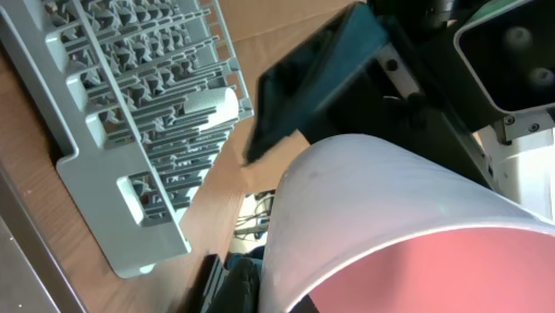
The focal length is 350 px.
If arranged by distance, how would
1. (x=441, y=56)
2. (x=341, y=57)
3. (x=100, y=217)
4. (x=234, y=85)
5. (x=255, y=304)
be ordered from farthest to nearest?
(x=234, y=85)
(x=100, y=217)
(x=441, y=56)
(x=341, y=57)
(x=255, y=304)

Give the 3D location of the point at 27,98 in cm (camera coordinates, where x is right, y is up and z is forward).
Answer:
(-25.0, 5.8, 33.6)

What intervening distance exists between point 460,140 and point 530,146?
140 mm

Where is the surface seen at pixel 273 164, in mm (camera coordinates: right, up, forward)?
(-12, -21, 991)

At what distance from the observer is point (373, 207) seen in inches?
2.66

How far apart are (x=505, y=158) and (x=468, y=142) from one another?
0.12 meters

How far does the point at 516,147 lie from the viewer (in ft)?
0.84

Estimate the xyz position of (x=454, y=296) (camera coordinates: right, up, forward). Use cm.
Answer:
(5.3, -4.2, 10.9)

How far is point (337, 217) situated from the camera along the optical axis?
0.07 m

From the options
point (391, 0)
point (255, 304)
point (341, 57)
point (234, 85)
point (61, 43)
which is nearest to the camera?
point (255, 304)

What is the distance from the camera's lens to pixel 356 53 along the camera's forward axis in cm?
13.9

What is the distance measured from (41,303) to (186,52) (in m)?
0.52

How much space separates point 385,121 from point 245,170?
0.84 meters

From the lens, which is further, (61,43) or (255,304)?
(61,43)

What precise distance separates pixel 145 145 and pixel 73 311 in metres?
0.25

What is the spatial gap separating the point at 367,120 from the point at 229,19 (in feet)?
2.33

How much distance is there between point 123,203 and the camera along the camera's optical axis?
1.207ft

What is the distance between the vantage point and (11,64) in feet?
1.07

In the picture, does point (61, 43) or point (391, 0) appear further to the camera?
point (61, 43)

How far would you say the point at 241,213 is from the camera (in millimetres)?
921

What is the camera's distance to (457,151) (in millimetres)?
160

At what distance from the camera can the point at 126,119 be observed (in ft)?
1.08

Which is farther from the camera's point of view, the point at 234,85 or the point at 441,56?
the point at 234,85
